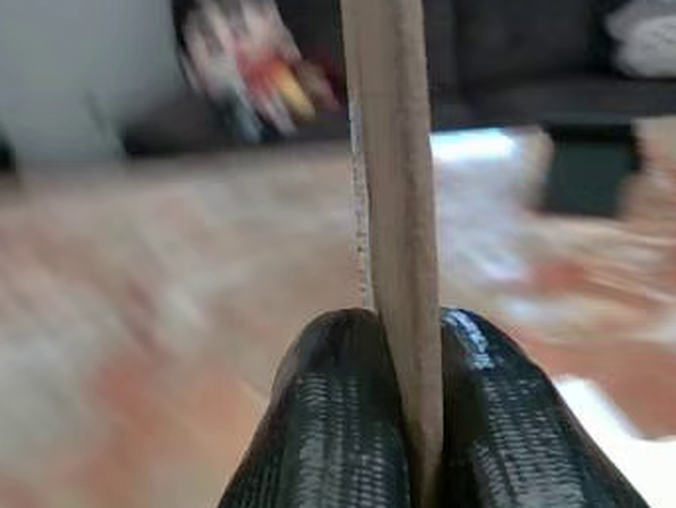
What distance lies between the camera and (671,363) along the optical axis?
0.41 meters

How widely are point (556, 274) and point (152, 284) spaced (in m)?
0.29

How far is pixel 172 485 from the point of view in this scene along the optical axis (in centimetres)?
37.4

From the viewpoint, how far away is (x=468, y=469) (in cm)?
6.5

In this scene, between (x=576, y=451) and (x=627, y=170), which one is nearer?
(x=576, y=451)

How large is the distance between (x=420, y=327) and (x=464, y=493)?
15 millimetres

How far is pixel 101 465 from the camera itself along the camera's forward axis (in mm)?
396

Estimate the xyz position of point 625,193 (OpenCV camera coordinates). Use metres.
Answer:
(0.211, -0.044, 0.586)

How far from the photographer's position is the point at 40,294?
61.5 centimetres

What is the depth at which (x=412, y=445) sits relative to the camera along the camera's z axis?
71mm

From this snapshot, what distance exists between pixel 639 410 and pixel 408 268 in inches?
13.30

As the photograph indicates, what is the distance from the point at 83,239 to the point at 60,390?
309mm

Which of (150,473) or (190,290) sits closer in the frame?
(150,473)

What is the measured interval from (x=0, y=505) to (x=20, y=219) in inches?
20.34

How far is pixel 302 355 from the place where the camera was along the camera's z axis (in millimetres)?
77

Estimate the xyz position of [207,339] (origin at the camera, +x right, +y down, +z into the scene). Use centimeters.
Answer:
(-8.2, 5.4, 50.1)

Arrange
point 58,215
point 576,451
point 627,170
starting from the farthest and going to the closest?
point 58,215
point 627,170
point 576,451

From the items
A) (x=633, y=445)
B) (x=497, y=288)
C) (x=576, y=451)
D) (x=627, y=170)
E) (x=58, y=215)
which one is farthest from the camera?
(x=58, y=215)

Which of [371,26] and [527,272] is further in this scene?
[527,272]

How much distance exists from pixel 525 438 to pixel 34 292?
2.008ft

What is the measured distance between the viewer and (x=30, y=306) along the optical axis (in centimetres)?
59.5

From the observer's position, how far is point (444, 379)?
2.90 inches

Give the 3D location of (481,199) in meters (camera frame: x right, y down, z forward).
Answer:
(0.118, -0.044, 0.659)
